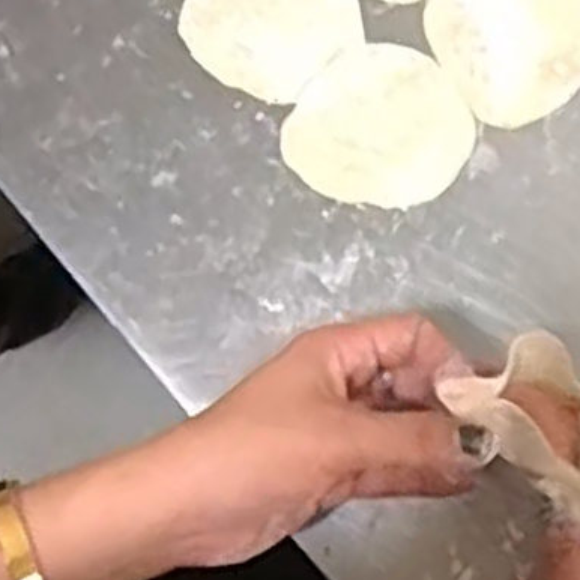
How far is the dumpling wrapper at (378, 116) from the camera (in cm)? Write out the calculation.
Edge pixels: (280, 131), (478, 131)
Physical size ≈ 8.7 cm
Size in the image = 478 - 280 = 198 px
Focal length ≈ 1190 px
Distance from the camera = focal length × physical size / size in the image = 1190 × 8.7 / 198 = 52.3 cm
